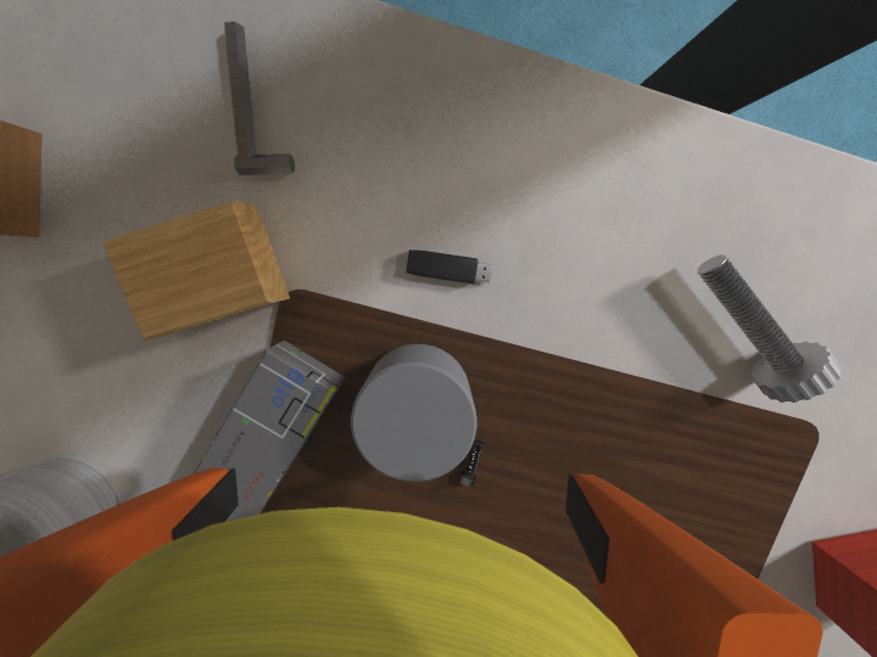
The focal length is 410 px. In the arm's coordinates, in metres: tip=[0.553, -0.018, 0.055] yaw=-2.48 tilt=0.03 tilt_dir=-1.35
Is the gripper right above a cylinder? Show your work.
Cylinder: at (414, 414)
Where the gripper would land: (411, 422)
Gap right in the image ≈ 0.001 m
Gap up in the image ≈ 0.003 m
Image right, in the arm's axes = (cos(yaw), sin(yaw)) = (cos(-2.48), sin(-2.48)) = (-0.789, -0.614)
Image up, in the arm's axes = (-sin(yaw), cos(yaw)) = (0.614, -0.789)
Move = gap right · image right + gap up · image up = 0.001 · (-0.789, -0.614) + 0.003 · (0.614, -0.789) = (0.001, -0.003) m
Goal = tip + move = (0.553, -0.018) + (0.001, -0.003) = (0.554, -0.021) m
Distance to move = √(0.001² + (-0.003)²) = 0.003 m
Lined up (within 0.02 m)? 0.003 < 0.02, so yes
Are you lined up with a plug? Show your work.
Plug: at (447, 267)
Where the gripper would land: (411, 422)
Gap right in the image ≈ 0.013 m
Gap up in the image ≈ 0.058 m
Image right, in the arm's axes = (cos(yaw), sin(yaw)) = (cos(-2.48), sin(-2.48)) = (-0.789, -0.614)
Image up, in the arm's axes = (-sin(yaw), cos(yaw)) = (0.614, -0.789)
Move = gap right · image right + gap up · image up = 0.013 · (-0.789, -0.614) + 0.058 · (0.614, -0.789) = (0.025, -0.054) m
Goal = tip + move = (0.553, -0.018) + (0.025, -0.054) = (0.578, -0.072) m
Distance to move = √(0.025² + (-0.054)²) = 0.060 m
Lined up (within 0.02 m)? 0.060 ≥ 0.02, so no
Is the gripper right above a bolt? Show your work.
Bolt: at (471, 465)
Where the gripper would land: (411, 422)
Gap right in the image ≈ 0.026 m
Gap up in the image ≈ -0.033 m
Image right, in the arm's axes = (cos(yaw), sin(yaw)) = (cos(-2.48), sin(-2.48)) = (-0.789, -0.614)
Image up, in the arm's axes = (-sin(yaw), cos(yaw)) = (0.614, -0.789)
Move = gap right · image right + gap up · image up = 0.026 · (-0.789, -0.614) + (-0.033) · (0.614, -0.789) = (-0.041, 0.010) m
Goal = tip + move = (0.553, -0.018) + (-0.041, 0.010) = (0.512, -0.008) m
Distance to move = √((-0.041)² + 0.010²) = 0.042 m
Lined up (within 0.02 m)? 0.042 ≥ 0.02, so no
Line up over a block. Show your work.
Block: at (196, 269)
Where the gripper would land: (411, 422)
Gap right in the image ≈ -0.085 m
Gap up in the image ≈ 0.056 m
Image right, in the arm's axes = (cos(yaw), sin(yaw)) = (cos(-2.48), sin(-2.48)) = (-0.789, -0.614)
Image up, in the arm's axes = (-sin(yaw), cos(yaw)) = (0.614, -0.789)
Move = gap right · image right + gap up · image up = -0.085 · (-0.789, -0.614) + 0.056 · (0.614, -0.789) = (0.101, 0.008) m
Goal = tip + move = (0.553, -0.018) + (0.101, 0.008) = (0.654, -0.010) m
Distance to move = √(0.101² + 0.008²) = 0.101 m
Lined up before moving (within 0.02 m)? 0.101 ≥ 0.02, so no
